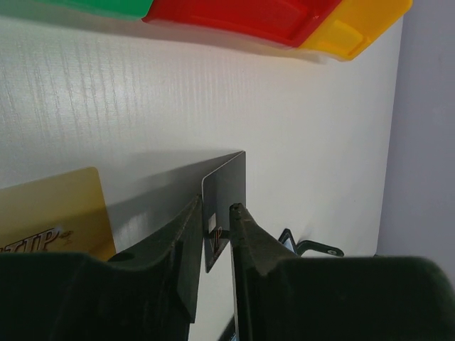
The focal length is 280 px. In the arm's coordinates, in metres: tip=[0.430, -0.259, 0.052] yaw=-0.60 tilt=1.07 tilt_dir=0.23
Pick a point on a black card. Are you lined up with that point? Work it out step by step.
Black card: pixel (225, 185)
Spot straight below the gripper: (178, 199)
Offset right in the image: about 0.030 m
Offset up in the image: about 0.006 m
Image right, in the arm's axes = (cos(yaw), sin(yaw)) = (cos(-0.60), sin(-0.60)) = (0.825, -0.565)
Image up, in the arm's axes = (-sin(yaw), cos(yaw)) = (0.565, 0.825)
Move = offset right * image right + offset up * image up = 0.030 * (0.825, -0.565) + 0.006 * (0.565, 0.825) = (0.028, -0.012) m
Target = tip + move = (0.430, -0.259) + (0.028, -0.012) = (0.458, -0.271) m
Length of the move = sqrt(0.028^2 + (-0.012)^2) = 0.030 m
Lined up (within 0.02 m)? 0.030 >= 0.02, so no
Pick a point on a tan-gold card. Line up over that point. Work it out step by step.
Tan-gold card: pixel (55, 213)
Spot straight below the gripper: (178, 199)
Offset right in the image: about -0.067 m
Offset up in the image: about 0.008 m (measured parallel to the ground, though from here the point appears below the landing spot)
Image right, in the arm's axes = (cos(yaw), sin(yaw)) = (cos(-0.60), sin(-0.60)) = (0.825, -0.565)
Image up, in the arm's axes = (-sin(yaw), cos(yaw)) = (0.565, 0.825)
Move = offset right * image right + offset up * image up = -0.067 * (0.825, -0.565) + 0.008 * (0.565, 0.825) = (-0.051, 0.044) m
Target = tip + move = (0.430, -0.259) + (-0.051, 0.044) = (0.379, -0.215) m
Length of the move = sqrt((-0.051)^2 + 0.044^2) = 0.067 m
Lined up before the move (within 0.02 m)? 0.067 >= 0.02, so no
